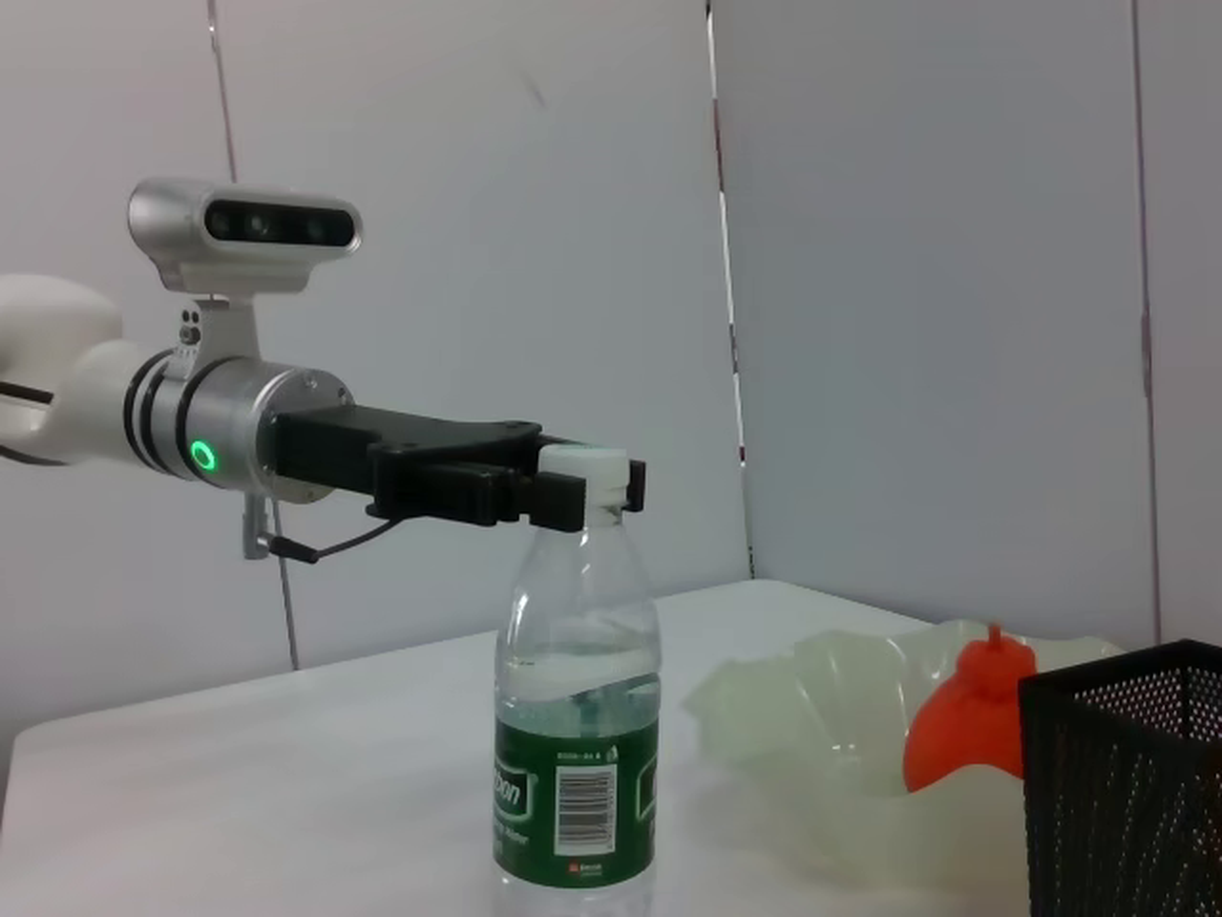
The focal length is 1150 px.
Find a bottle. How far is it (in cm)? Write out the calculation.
Position in the image: (579, 648)
Edges: (496, 680), (658, 683)
Apparent span = √((658 - 496)² + (683 - 680)²) = 162 px
True span ≈ 5.6 cm
Depth = focal length × true span / apparent span = 1150 × 5.6 / 162 = 39.8 cm
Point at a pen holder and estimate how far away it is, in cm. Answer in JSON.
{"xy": [1121, 734], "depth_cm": 32.3}
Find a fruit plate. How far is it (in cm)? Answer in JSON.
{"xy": [808, 721], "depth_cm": 57.5}
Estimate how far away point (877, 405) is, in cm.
89.2
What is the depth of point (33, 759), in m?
0.718
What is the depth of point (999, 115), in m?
0.762
